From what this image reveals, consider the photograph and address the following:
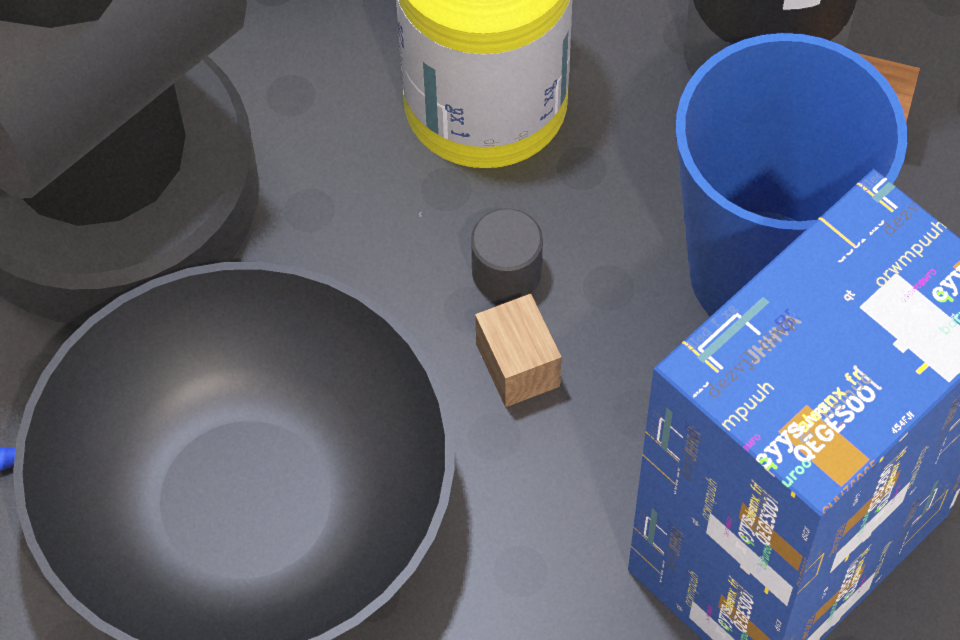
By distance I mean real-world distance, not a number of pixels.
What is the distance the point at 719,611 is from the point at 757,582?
0.05 m

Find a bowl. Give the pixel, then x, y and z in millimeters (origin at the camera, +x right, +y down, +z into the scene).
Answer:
(234, 458), at (-84, 48, 802)

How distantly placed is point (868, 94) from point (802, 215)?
8.0 cm

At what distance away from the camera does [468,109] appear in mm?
825

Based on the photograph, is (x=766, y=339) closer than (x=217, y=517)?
Yes

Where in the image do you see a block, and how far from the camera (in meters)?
(518,350), 0.799 meters

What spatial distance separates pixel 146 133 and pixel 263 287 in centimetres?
6.6

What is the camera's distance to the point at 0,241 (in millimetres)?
807

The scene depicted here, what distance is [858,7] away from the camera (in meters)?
0.89

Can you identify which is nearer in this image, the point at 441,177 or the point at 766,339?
the point at 766,339

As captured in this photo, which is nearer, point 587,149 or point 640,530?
point 640,530

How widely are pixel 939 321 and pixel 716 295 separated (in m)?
0.16

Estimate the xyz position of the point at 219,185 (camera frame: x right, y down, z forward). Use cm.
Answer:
(-9.1, -4.7, 81.7)

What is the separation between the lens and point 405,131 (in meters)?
0.87

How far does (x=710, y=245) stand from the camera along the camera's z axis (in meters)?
0.78

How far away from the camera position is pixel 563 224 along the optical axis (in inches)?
33.40

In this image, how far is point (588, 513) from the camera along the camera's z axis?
796 millimetres

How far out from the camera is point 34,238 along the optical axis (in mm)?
808

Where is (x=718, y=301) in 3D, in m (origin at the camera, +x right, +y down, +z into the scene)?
(0.083, -0.006, 0.812)
